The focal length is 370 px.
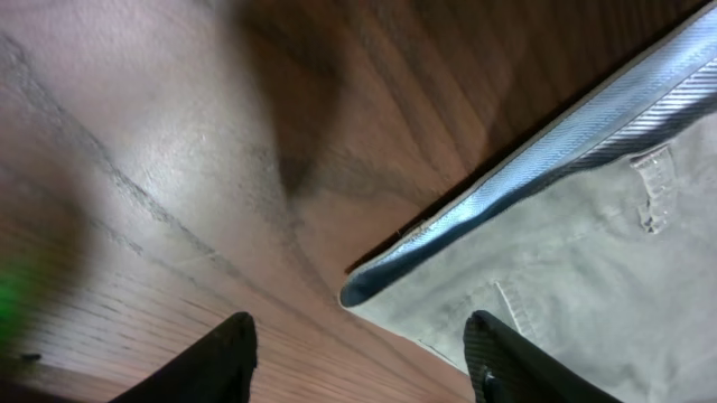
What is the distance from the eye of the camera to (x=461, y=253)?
13.4cm

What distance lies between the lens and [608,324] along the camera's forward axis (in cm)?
19.3

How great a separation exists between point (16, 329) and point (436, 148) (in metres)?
0.159

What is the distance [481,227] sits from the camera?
128mm

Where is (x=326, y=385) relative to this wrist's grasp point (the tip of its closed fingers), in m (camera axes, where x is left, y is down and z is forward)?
(0.018, 0.066, 0.102)

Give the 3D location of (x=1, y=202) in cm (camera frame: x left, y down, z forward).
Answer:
(9.7, 0.0, 9.7)

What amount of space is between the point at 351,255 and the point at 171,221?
0.061m

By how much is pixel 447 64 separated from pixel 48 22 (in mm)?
90

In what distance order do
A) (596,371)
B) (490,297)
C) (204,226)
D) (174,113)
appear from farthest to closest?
(596,371), (490,297), (204,226), (174,113)

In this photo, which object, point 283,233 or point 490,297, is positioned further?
point 490,297

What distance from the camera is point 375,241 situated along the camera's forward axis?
133 mm

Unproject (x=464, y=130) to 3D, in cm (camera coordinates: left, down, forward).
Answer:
(-3.1, -2.2, 11.0)

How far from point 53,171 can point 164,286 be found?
0.052 m

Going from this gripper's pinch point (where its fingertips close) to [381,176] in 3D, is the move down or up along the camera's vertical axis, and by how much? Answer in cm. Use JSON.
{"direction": "up", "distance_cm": 4.2}

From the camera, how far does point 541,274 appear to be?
15.7cm

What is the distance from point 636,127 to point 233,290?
0.493ft

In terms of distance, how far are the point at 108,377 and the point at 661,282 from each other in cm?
26.5

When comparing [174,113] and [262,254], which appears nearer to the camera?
[174,113]

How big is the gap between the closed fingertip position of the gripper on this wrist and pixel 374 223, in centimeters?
4.2

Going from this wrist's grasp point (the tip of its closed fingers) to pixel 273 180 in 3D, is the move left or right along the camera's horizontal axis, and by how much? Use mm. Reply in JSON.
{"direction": "left", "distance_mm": 25}

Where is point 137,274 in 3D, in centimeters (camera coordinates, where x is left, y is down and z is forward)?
(7.6, 2.5, 12.2)

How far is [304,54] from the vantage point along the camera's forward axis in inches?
3.46

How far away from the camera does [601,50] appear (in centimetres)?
10.2

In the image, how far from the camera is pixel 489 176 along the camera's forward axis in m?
0.119

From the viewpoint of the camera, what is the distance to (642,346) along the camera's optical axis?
0.729 feet

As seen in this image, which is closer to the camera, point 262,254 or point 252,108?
point 252,108

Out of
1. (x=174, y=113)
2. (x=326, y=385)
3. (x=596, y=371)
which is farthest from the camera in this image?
(x=596, y=371)
